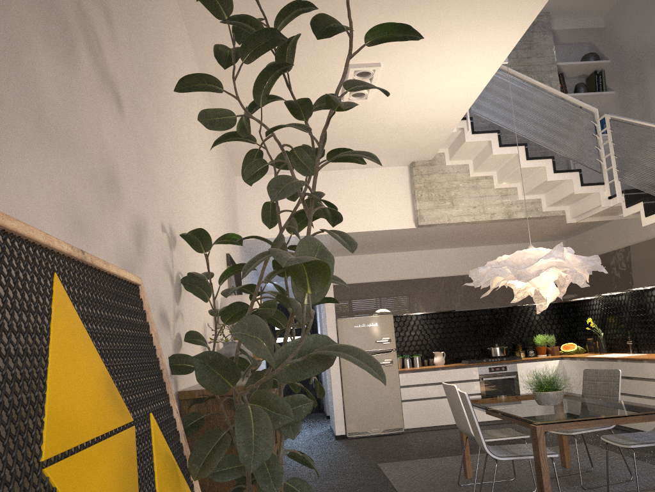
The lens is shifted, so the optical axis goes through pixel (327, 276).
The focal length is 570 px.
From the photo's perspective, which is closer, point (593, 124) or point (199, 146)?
point (199, 146)

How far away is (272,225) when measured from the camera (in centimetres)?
246

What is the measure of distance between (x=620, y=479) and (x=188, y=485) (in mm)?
4328

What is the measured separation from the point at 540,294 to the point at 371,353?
12.2ft

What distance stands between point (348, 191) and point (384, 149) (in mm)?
826

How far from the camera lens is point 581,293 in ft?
26.9

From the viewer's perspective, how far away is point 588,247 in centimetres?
860

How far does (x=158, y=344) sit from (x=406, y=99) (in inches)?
163

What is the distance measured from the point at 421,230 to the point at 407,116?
2.03 metres

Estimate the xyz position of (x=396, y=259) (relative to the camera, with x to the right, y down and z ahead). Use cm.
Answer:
(110, -29, 910)

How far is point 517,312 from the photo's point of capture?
909 cm

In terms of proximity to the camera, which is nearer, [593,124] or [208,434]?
[208,434]

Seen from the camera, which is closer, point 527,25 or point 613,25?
point 527,25

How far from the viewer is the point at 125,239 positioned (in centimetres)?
200

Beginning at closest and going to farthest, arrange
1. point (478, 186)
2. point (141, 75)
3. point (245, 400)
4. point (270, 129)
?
1. point (245, 400)
2. point (270, 129)
3. point (141, 75)
4. point (478, 186)

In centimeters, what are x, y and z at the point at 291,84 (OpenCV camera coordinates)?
(-30, -164, 481)

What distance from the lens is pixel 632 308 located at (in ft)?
24.9

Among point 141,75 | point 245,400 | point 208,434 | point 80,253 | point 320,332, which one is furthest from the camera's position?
point 320,332

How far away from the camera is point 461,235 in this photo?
807 centimetres

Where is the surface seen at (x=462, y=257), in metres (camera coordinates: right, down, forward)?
(2.18, -0.32, 9.17)

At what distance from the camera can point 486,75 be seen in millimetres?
4961

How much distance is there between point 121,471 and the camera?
121 cm

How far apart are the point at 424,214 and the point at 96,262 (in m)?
5.96
